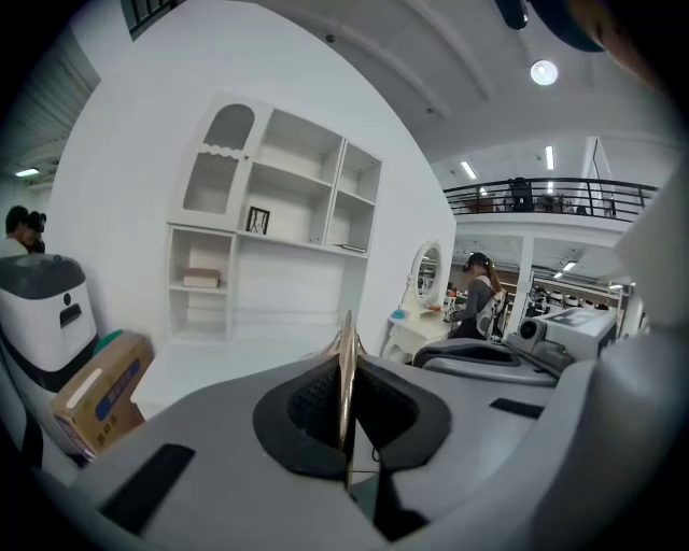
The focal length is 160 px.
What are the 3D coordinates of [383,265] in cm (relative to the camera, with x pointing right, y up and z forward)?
(31.4, 8.0, 131.3)

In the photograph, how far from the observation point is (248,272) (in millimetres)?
822

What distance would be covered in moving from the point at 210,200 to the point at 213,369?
73.5cm

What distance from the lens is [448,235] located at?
187.7 cm

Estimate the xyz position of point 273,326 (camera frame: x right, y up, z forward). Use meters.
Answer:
(-0.448, -0.324, 0.943)

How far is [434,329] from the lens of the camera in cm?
129.6

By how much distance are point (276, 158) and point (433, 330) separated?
1707 millimetres

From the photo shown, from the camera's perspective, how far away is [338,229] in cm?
104.4

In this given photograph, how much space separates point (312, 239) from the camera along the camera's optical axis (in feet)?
2.910

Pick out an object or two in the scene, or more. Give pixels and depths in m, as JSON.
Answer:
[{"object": "person", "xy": [480, 300], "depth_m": 1.235}, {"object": "lamp", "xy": [349, 355], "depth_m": 0.097}]

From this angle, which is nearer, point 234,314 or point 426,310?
point 234,314

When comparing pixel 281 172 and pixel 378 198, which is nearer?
pixel 281 172

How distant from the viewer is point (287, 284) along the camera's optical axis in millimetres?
952

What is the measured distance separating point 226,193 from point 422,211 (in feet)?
5.310

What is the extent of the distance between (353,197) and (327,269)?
0.486 meters

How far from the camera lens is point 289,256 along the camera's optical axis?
0.930 m

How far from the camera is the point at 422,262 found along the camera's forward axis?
1.664 meters

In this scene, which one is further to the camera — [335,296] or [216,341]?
[335,296]
